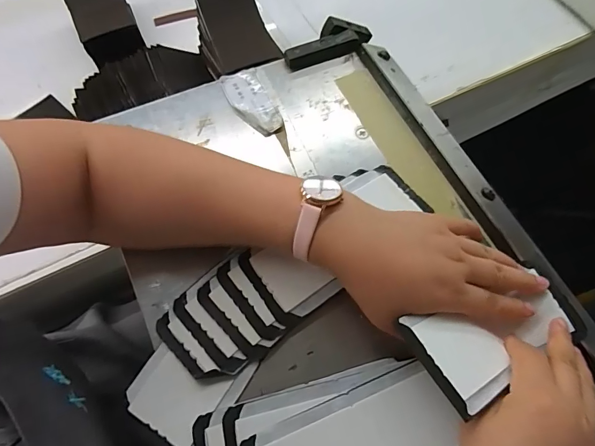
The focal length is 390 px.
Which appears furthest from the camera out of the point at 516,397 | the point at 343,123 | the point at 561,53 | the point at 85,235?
the point at 561,53

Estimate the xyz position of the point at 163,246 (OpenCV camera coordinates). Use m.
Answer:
(-0.104, 0.018, 0.311)

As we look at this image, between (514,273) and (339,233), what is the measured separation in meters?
0.141

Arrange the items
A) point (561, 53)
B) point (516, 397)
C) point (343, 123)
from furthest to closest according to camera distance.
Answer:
point (561, 53) > point (343, 123) > point (516, 397)

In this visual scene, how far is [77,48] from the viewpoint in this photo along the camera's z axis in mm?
650

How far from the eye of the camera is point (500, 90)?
59.1 centimetres

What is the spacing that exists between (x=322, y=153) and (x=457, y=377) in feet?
0.711

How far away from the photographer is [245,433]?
0.877 ft

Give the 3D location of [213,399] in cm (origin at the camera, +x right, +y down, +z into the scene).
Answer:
(-5.9, 12.4, 27.9)

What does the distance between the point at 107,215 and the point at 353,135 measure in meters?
0.225

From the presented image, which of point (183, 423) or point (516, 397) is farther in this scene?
point (183, 423)

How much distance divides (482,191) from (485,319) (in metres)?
0.120

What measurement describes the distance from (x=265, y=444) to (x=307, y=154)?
237 millimetres

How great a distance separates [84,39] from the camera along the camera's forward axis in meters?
0.496

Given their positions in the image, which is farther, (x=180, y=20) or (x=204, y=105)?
(x=180, y=20)

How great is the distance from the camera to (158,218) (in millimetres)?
291

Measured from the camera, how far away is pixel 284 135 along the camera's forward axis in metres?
0.372

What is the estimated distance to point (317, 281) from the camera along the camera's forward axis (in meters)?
0.304

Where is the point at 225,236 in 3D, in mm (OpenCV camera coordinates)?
(-53, 9, 295)

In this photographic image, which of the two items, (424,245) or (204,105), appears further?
(204,105)

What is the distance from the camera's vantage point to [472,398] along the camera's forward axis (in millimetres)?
238

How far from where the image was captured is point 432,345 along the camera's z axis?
254 mm

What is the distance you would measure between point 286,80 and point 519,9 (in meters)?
0.482
